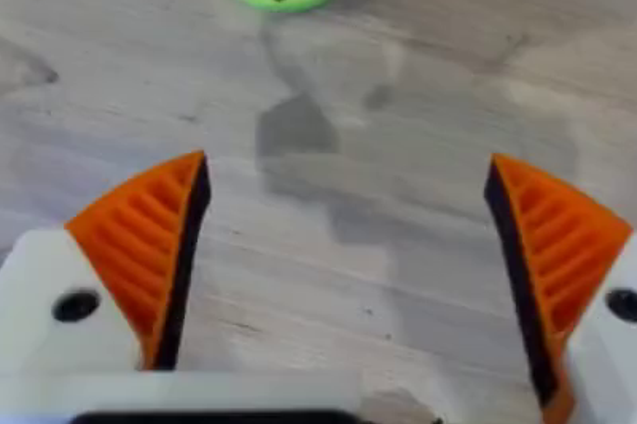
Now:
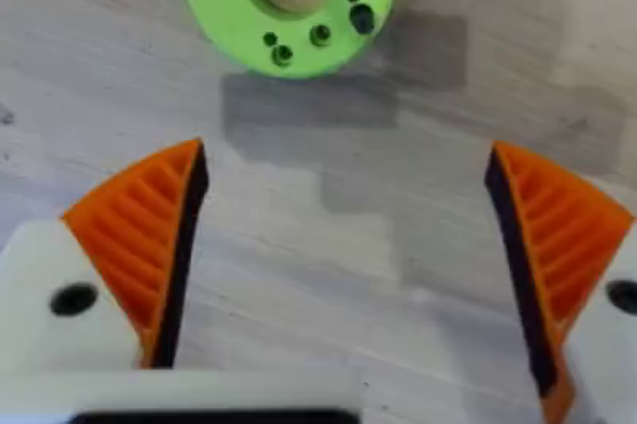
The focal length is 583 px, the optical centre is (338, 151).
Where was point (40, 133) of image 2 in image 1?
[78, 87]
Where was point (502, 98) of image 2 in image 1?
[459, 23]
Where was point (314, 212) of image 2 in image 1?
[313, 140]
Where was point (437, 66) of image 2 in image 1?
[404, 1]
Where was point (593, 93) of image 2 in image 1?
[530, 13]
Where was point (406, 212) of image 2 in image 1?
[391, 133]
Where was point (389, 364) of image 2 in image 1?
[389, 285]
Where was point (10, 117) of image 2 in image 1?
[54, 75]
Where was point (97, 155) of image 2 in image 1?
[127, 103]
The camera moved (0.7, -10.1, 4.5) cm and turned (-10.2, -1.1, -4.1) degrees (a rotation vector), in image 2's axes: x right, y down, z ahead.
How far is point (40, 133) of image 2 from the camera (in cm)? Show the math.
Same point in image 1: (78, 87)
Lens distortion: small
With the camera's turn undone = (78, 87) rotated by (10.2, 1.1, 4.1) degrees = (91, -39)
Disparity in y = -39 - 133 = -172 px
Pixels from centre = -39 - 151 = -190 px
Depth = (focal length * move down - pixels from centre * move ahead) / disparity = (583 * (-10.1) - (-190) * 4.5) / (-172) = (-5888.3 - (-855)) / (-172) = -5033.3 / (-172) = 29.3 cm
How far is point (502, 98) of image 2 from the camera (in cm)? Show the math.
Same point in image 1: (459, 23)
Lens distortion: small
With the camera's turn undone = (459, 23) rotated by (10.2, 1.1, 4.1) degrees = (491, -82)
Disparity in y = -82 - 98 = -180 px
Pixels from centre = -82 - 151 = -233 px
Depth = (focal length * move down - pixels from centre * move ahead) / disparity = (583 * (-10.1) - (-233) * 4.5) / (-180) = (-5888.3 - (-1048.5)) / (-180) = -4839.8 / (-180) = 26.9 cm
